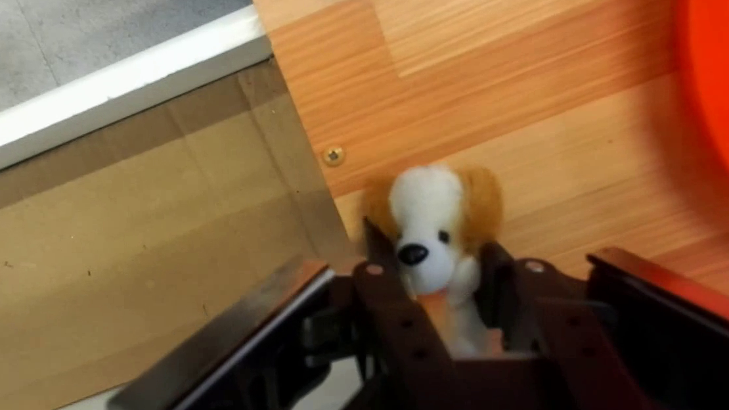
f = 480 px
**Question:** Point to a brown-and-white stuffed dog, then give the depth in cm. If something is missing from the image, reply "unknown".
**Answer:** 427,198, 15.1 centimeters

